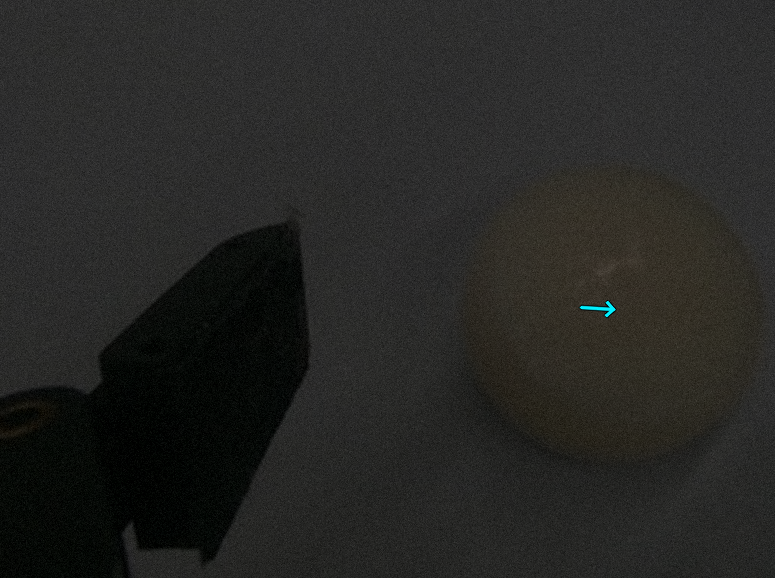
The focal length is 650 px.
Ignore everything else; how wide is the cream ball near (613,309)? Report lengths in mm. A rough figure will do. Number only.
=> 64
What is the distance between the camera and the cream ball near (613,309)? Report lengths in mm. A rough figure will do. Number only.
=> 133
